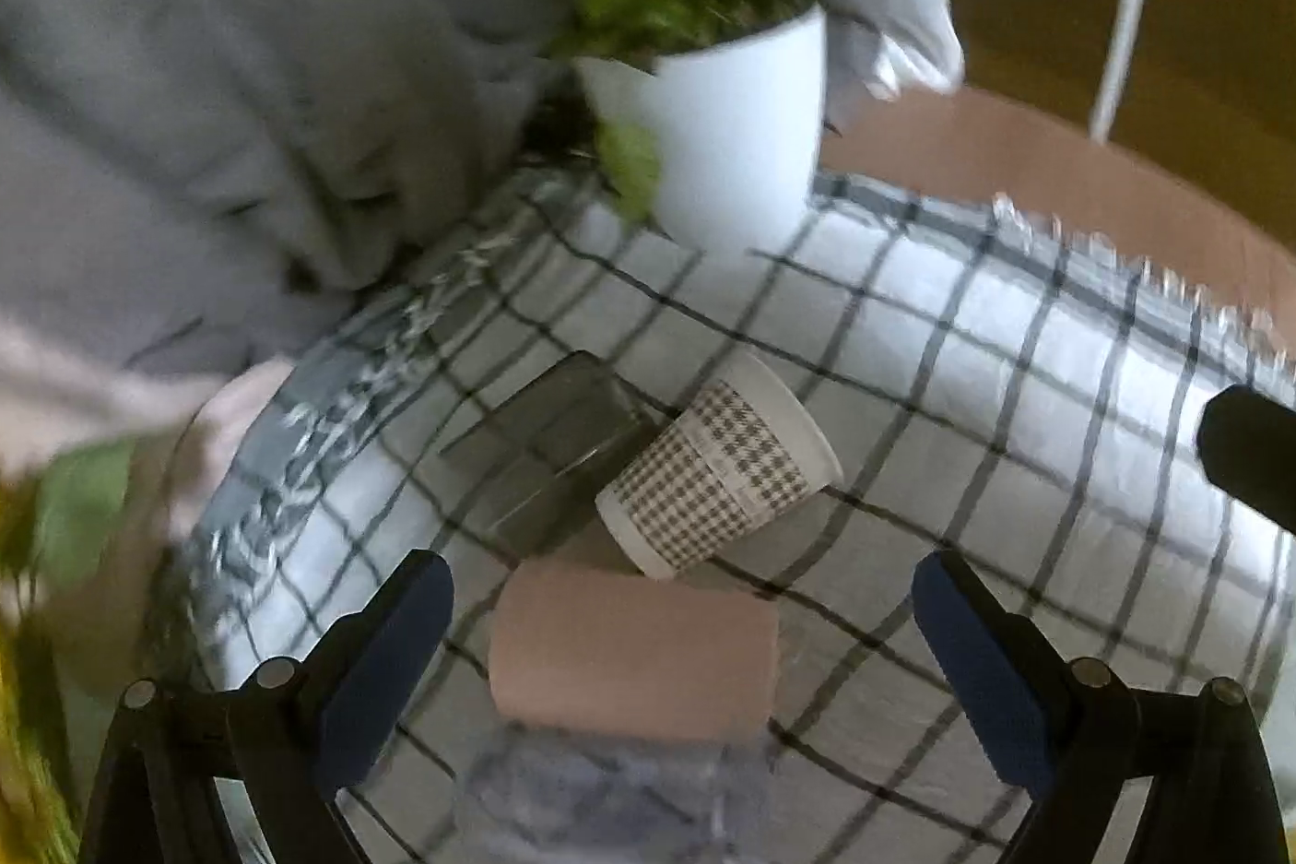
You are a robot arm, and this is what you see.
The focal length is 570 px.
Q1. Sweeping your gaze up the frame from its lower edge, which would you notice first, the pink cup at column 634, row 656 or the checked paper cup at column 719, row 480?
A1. the pink cup

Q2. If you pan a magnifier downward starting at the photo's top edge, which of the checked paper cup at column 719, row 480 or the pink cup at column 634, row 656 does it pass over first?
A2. the checked paper cup

